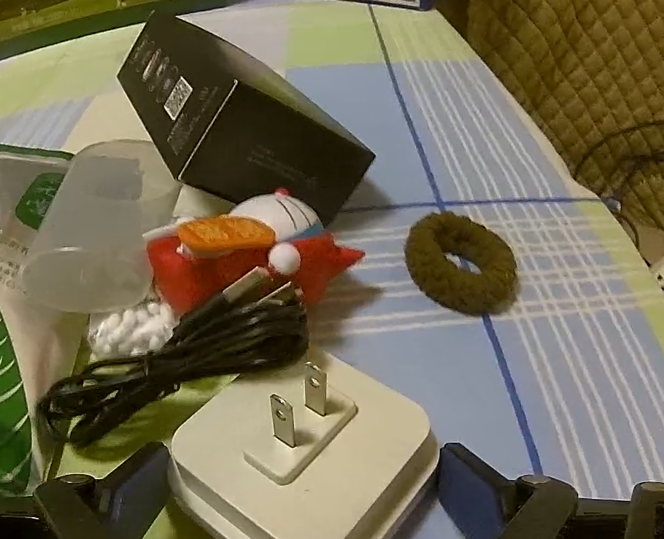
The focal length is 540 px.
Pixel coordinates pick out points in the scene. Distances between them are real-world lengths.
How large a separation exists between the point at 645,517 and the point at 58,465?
17.5 cm

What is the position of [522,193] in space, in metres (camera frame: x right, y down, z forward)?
(0.098, -0.040, 0.267)

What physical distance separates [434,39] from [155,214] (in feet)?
1.056

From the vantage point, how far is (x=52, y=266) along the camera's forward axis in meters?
0.180

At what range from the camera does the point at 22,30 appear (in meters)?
0.457

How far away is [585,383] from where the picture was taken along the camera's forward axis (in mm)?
183

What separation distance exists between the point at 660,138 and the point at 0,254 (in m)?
0.808

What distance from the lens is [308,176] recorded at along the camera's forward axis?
0.222 metres

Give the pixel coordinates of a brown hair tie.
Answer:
[460, 263]

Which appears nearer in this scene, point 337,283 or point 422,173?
point 337,283

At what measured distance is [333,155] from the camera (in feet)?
0.734

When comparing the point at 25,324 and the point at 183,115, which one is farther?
the point at 183,115

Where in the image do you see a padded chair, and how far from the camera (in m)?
(583,6), 0.564 m

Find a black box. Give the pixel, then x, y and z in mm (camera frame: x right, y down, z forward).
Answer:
[240,130], at (-33, -51, 194)

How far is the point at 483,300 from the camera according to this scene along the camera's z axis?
203mm

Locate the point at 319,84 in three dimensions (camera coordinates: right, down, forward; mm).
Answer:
(-7, -127, 359)

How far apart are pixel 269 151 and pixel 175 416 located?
0.104m

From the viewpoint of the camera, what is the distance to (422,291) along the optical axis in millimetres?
219

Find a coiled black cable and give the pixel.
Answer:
[189, 364]

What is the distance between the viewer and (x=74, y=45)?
0.467 meters

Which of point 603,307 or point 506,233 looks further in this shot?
point 506,233

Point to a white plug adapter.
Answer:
[306,473]

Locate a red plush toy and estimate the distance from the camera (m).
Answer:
(247, 254), 0.168 m
